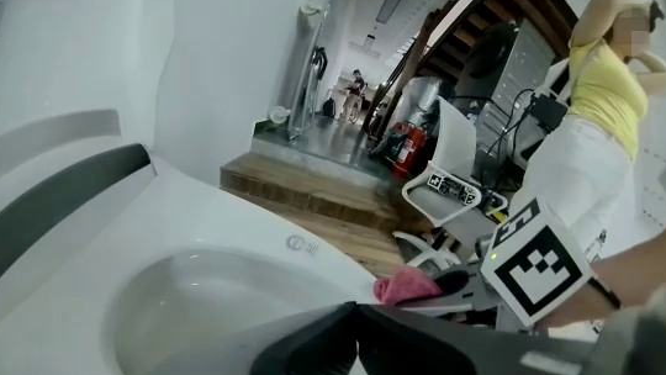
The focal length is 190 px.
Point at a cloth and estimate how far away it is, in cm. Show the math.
Pixel: (407, 288)
Edges: (402, 267), (409, 300)
Size in pixels = √((409 − 402)² + (300 − 267)²) = 34 px
Physical size ≈ 3.9 cm
Depth = focal length × physical size ÷ size in pixels = 190 × 3.9 ÷ 34 = 21.8 cm
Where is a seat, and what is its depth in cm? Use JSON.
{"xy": [244, 238], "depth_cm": 25.1}
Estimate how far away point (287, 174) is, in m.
1.060
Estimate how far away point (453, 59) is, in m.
1.948
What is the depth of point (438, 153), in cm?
83.8
